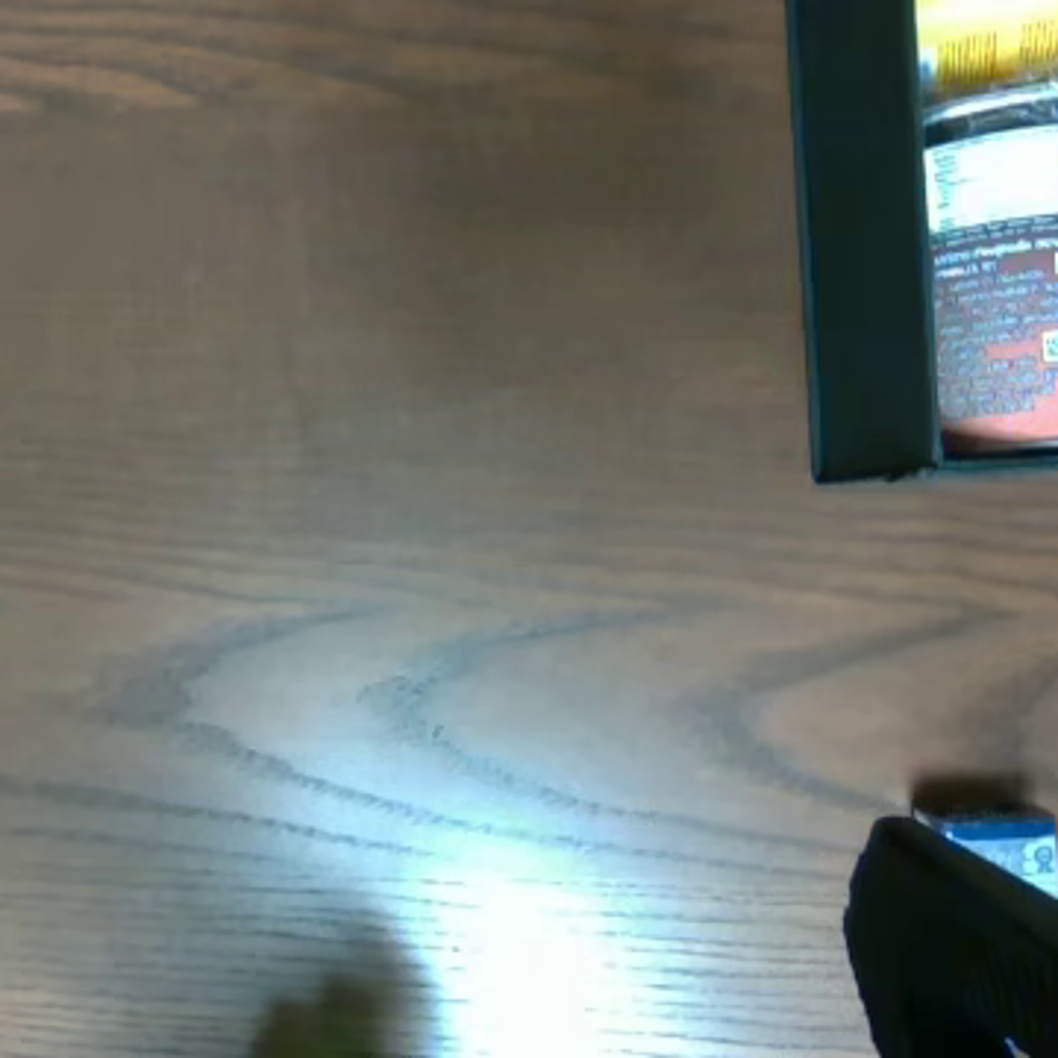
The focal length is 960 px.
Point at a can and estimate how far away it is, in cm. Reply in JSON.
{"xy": [1033, 354], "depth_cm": 26.4}
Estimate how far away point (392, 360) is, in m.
0.343
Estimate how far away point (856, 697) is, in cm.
33.5
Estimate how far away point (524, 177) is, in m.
0.338
